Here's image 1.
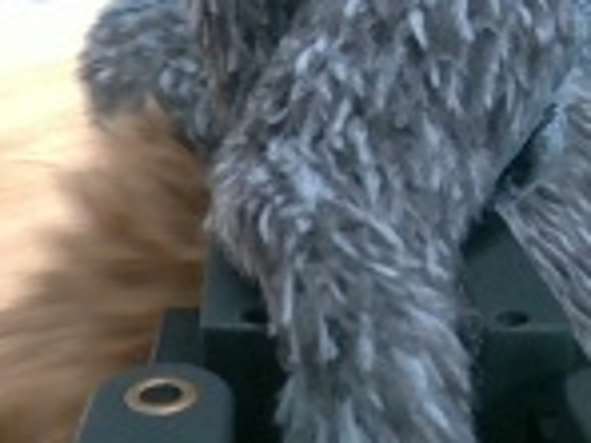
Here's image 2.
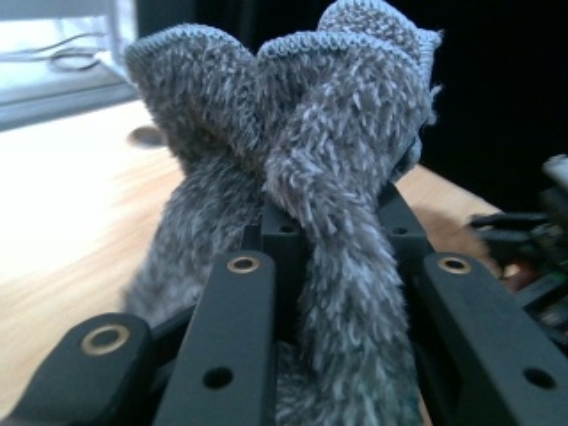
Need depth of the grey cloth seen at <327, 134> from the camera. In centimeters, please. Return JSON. {"answer_cm": 9.4}
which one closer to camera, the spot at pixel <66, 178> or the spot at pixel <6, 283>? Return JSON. {"answer": "spot at pixel <6, 283>"}
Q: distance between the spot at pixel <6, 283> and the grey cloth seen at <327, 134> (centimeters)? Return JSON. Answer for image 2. {"answer_cm": 30.0}
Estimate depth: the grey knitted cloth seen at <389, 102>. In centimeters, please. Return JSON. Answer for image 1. {"answer_cm": 9.6}
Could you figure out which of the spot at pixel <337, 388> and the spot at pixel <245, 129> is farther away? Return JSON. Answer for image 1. {"answer": "spot at pixel <245, 129>"}
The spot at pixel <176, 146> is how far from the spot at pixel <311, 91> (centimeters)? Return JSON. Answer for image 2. {"answer_cm": 6.9}
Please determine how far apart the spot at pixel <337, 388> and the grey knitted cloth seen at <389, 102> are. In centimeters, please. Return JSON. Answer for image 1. {"answer_cm": 3.4}
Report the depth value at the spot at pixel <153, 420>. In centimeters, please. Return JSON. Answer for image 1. {"answer_cm": 7.2}
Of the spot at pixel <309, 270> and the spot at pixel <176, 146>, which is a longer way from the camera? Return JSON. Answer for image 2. {"answer": "spot at pixel <176, 146>"}
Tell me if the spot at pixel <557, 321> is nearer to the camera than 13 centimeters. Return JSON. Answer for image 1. {"answer": true}
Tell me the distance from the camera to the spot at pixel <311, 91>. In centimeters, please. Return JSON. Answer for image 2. {"answer_cm": 10.5}
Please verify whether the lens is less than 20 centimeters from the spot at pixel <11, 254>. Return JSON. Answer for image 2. {"answer": false}
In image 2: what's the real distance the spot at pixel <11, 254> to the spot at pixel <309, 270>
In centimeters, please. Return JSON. {"answer_cm": 31.6}
